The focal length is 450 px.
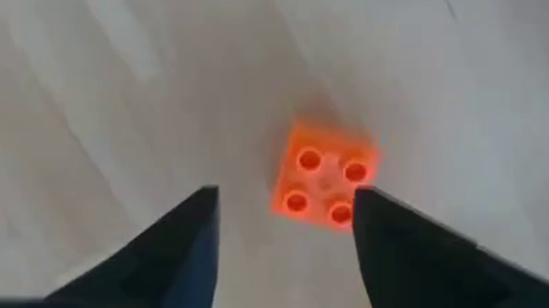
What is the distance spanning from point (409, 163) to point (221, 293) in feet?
0.324

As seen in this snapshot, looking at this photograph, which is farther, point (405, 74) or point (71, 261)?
point (71, 261)

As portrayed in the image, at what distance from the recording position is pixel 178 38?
0.558 ft

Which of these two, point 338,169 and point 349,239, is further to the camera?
point 349,239

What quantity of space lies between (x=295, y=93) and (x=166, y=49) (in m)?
0.053

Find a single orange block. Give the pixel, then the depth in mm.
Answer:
[324, 176], 167 mm

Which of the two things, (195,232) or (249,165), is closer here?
(195,232)

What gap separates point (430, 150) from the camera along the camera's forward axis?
0.184m

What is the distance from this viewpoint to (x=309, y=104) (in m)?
0.178

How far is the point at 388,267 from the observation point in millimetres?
89

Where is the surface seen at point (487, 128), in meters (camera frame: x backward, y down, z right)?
(-0.181, -0.010, 0.082)

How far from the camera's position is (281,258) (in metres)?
0.197

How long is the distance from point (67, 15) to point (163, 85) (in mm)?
45

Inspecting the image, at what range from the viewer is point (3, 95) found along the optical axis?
175mm

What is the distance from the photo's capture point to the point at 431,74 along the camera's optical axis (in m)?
0.175

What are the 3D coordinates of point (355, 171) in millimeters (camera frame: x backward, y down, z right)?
(-168, 6, 29)

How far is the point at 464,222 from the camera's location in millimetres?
192
